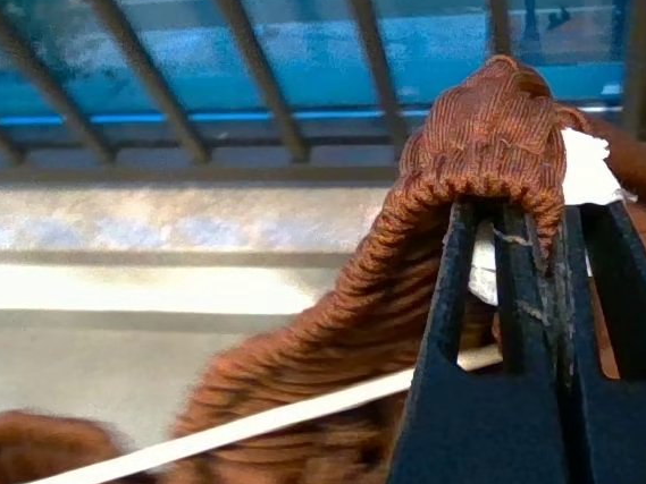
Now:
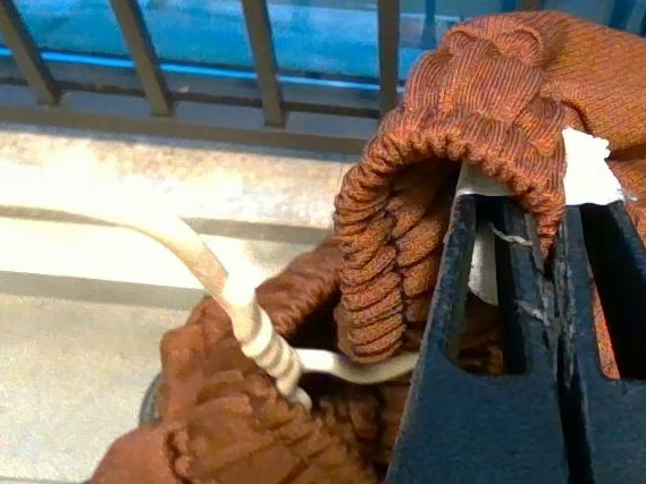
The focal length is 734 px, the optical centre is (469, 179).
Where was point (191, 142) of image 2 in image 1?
[233, 185]
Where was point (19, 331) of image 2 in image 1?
[118, 363]
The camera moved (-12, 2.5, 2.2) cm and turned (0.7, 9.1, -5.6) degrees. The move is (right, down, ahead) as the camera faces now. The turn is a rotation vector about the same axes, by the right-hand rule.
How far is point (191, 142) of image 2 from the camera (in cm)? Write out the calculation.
Match in image 1: (233, 185)
Lens distortion: small
Corrected for the turn = (233, 185) rotated by (-0.7, -9.1, 5.6) degrees = (97, 164)
Shift in x = 97 - 191 = -94 px
Pixels from centre = 97 - 469 = -372 px
Depth = (focal length * move right - pixels from centre * move ahead) / shift = (734 * (-12) - (-372) * 2.2) / (-94) = (-8808 - (-818.4)) / (-94) = -7989.6 / (-94) = 85.0 cm
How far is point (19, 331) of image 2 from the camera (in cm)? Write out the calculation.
Match in image 1: (118, 363)
Lens distortion: small
Corrected for the turn = (118, 363) rotated by (-0.7, -9.1, 5.6) degrees = (-59, 346)
Shift in x = -59 - 19 = -78 px
Pixels from centre = -59 - 469 = -528 px
Depth = (focal length * move right - pixels from centre * move ahead) / shift = (734 * (-12) - (-528) * 2.2) / (-78) = (-8808 - (-1161.6)) / (-78) = -7646.4 / (-78) = 98.0 cm
